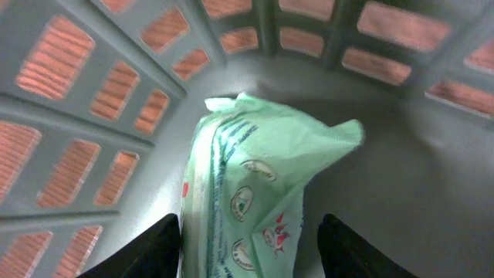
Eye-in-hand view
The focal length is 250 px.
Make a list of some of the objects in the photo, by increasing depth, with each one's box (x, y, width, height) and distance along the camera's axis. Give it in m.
- light green plastic packet: [181, 93, 183, 185], 0.086 m
- gray plastic basket: [0, 0, 494, 277], 0.108 m

